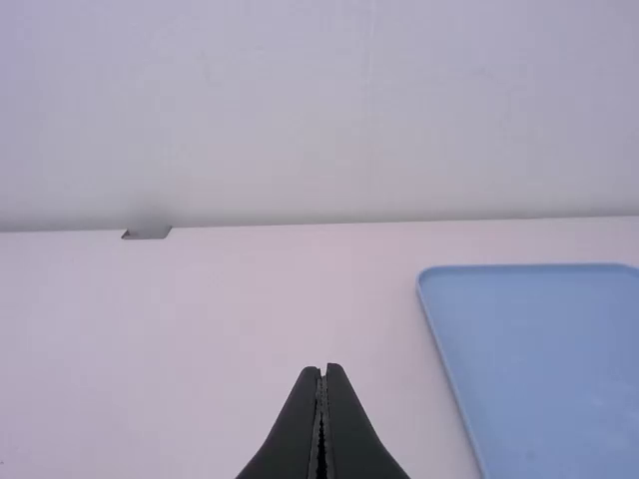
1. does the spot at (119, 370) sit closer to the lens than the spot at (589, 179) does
Yes.
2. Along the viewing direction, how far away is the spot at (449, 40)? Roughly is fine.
49 centimetres.
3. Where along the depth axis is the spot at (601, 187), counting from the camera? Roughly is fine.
60 centimetres.
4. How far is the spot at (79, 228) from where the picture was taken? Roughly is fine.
60 centimetres.
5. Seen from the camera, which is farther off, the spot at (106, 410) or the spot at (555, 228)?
The spot at (555, 228).
